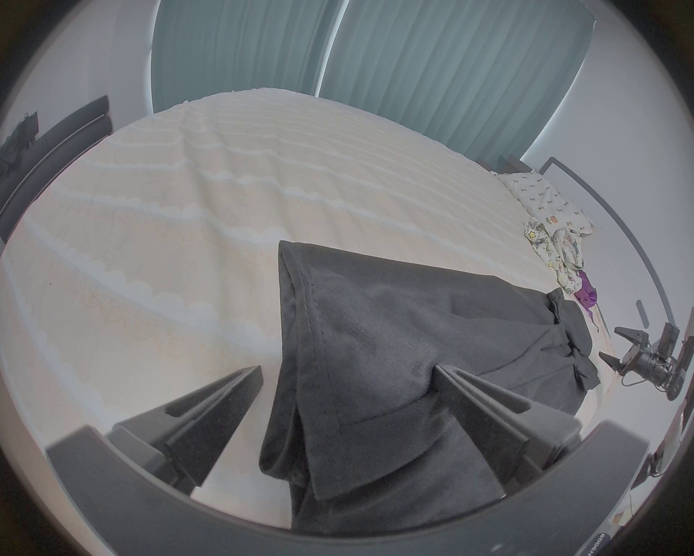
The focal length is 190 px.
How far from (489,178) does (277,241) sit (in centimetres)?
130.4

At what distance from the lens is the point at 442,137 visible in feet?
3.827

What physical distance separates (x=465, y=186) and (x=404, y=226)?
42.0cm

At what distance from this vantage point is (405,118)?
3.576 ft

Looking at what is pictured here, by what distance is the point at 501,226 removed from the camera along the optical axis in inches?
14.49

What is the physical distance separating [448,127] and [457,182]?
3.984ft

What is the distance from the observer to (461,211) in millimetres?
311

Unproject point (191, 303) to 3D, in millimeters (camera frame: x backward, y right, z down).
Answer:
(-93, -94, 15)

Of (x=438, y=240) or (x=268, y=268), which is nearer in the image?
(x=268, y=268)

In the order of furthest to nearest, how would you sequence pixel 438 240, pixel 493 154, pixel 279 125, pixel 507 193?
pixel 493 154 → pixel 507 193 → pixel 279 125 → pixel 438 240

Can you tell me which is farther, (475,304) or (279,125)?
(279,125)

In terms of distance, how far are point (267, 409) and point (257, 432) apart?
0.013m

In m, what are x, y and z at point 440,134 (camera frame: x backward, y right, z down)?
(-1.152, 0.738, -1.125)

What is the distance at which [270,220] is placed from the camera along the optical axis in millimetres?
149

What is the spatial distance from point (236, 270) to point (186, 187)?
0.402ft

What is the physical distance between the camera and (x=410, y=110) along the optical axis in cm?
103.5

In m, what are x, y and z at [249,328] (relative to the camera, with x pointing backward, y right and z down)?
(-0.098, -0.055, 0.029)

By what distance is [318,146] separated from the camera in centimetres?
28.0

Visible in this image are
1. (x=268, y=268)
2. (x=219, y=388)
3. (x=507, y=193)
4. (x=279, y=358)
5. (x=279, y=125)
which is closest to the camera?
(x=219, y=388)

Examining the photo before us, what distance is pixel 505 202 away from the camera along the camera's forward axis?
0.603 meters

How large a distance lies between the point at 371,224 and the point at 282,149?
18.8 centimetres

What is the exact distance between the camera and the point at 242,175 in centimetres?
17.4

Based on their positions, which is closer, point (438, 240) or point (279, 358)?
point (279, 358)
